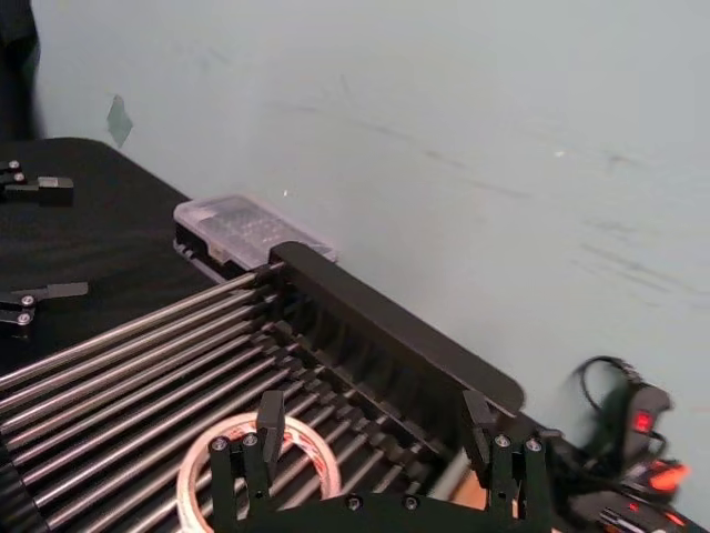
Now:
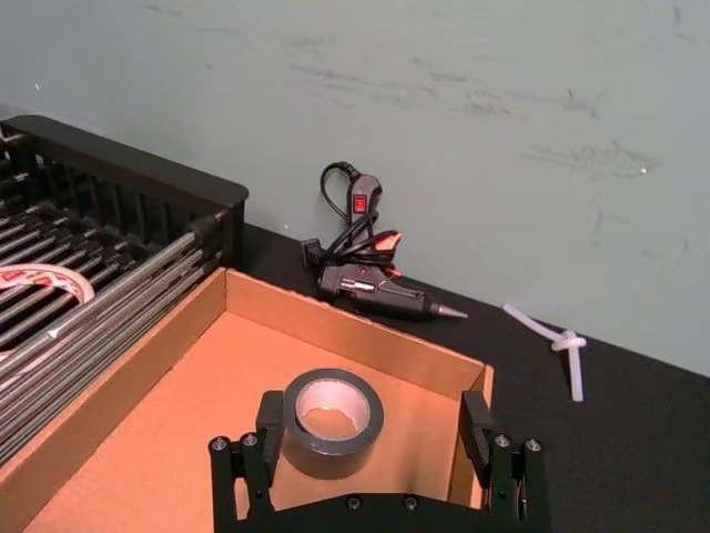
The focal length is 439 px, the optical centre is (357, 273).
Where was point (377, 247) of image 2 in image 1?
[656, 482]
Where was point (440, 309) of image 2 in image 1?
out of view
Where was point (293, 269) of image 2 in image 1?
hidden
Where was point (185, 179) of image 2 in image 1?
[451, 359]
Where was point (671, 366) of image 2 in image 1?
out of view
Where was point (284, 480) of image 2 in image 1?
out of view
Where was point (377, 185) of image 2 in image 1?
[665, 402]
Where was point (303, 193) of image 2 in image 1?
[549, 371]
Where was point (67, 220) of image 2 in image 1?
[298, 348]
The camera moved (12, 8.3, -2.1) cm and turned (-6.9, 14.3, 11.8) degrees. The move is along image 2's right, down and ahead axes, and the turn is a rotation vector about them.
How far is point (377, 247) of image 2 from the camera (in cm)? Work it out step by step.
Match in image 1: (656, 482)
Lens distortion: small
Corrected for the turn = (656, 482) rotated by (6.9, -14.3, -11.8) degrees = (534, 355)
Shift in x = 534 - 377 = 157 px
Pixels from centre = 534 - 357 = 177 px
Depth = (focal length * move right - pixels from centre * move ahead) / shift = (439 * 12 - 177 * (-2.1)) / 157 = (5268 - (-371.7)) / 157 = 5639.7 / 157 = 35.9 cm
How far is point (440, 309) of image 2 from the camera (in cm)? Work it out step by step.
Match in image 1: out of view, so can't triangulate
Depth by eye ≈ 35.5 cm
